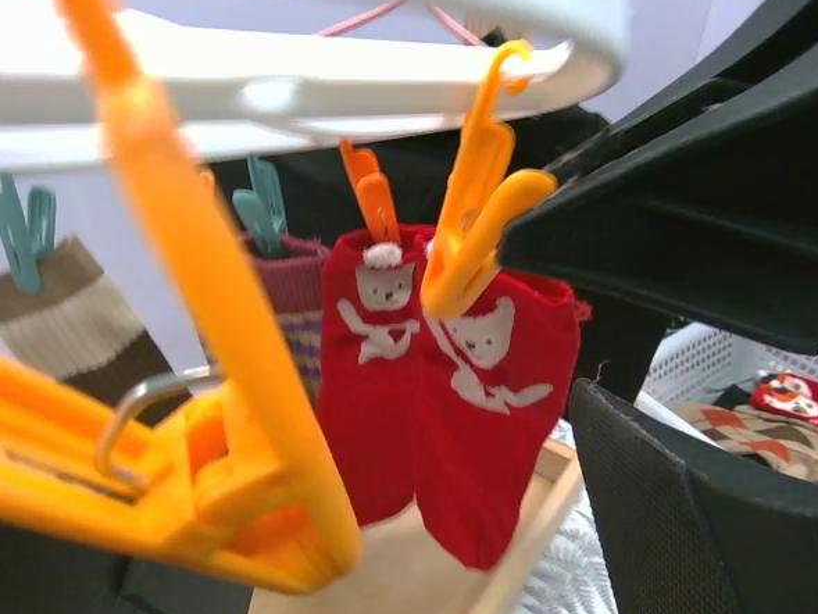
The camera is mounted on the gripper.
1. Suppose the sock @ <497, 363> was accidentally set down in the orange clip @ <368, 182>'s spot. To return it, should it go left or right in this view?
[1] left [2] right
[2]
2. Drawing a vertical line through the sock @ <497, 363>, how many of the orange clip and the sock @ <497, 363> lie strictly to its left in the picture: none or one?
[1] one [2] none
[1]
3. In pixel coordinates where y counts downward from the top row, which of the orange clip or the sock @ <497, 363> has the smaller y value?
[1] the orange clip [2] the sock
[1]
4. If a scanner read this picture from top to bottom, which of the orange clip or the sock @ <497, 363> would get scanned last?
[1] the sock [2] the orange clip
[1]
